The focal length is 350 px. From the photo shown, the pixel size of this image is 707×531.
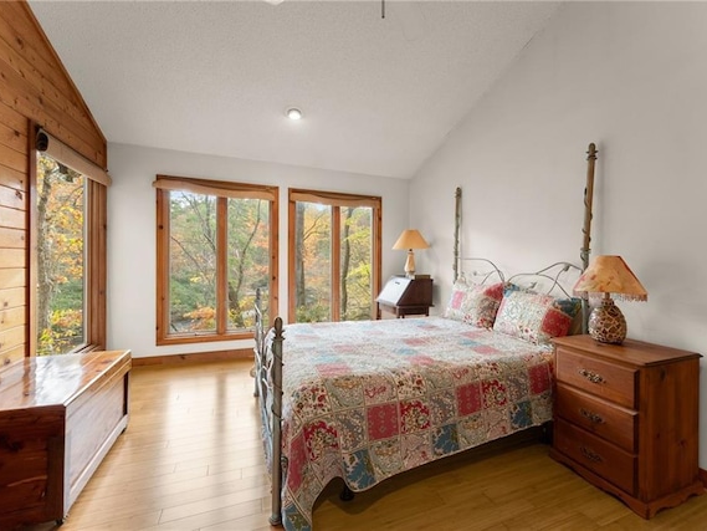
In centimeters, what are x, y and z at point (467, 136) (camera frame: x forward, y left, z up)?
(375, -127, 143)

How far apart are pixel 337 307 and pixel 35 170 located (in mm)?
3247

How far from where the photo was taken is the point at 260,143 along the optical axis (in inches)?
158

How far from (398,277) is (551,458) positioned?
8.81 feet

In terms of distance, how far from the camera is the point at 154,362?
3997 mm

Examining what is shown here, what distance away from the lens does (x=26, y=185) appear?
251 centimetres

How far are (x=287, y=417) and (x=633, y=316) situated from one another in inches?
88.1

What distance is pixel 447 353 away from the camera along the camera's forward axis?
218 centimetres

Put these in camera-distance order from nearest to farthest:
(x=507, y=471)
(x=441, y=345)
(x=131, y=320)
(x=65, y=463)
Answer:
(x=65, y=463) → (x=507, y=471) → (x=441, y=345) → (x=131, y=320)

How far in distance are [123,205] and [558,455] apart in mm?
4534

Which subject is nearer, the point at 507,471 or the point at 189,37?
the point at 507,471

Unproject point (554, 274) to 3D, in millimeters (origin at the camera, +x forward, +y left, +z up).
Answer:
(2753, -1662, -71)

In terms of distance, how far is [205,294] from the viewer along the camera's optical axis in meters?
4.24

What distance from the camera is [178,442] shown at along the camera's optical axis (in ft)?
7.80

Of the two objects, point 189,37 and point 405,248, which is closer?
point 189,37

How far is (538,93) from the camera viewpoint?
2883mm

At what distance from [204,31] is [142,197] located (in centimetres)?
201

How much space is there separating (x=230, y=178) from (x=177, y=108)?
96cm

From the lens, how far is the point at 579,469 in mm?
1916

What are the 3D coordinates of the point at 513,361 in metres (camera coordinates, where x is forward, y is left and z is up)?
(2.09, -1.00, -0.59)

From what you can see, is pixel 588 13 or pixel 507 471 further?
pixel 588 13

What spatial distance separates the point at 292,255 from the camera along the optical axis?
4.50 metres

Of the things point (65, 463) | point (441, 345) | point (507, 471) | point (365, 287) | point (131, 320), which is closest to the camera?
point (65, 463)
